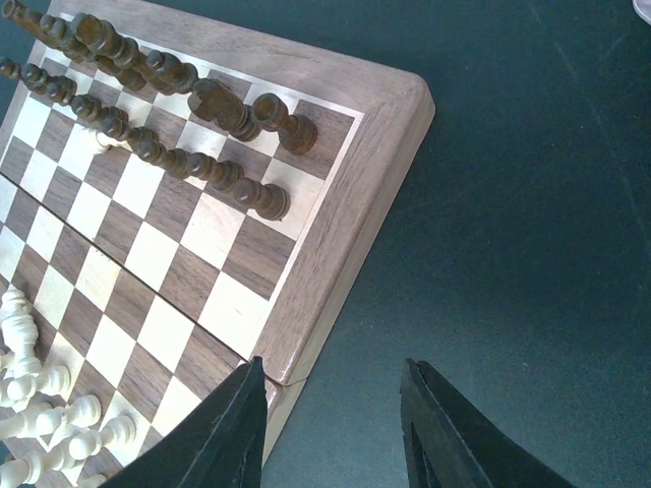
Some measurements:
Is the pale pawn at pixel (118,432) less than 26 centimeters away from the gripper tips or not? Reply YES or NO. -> YES
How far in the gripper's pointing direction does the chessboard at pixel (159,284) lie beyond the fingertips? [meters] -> 0.104
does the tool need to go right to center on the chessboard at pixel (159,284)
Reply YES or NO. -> NO
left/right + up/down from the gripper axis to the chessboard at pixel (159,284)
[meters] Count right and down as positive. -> [-0.089, 0.037]
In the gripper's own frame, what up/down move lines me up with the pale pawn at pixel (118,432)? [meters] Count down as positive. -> 0.098
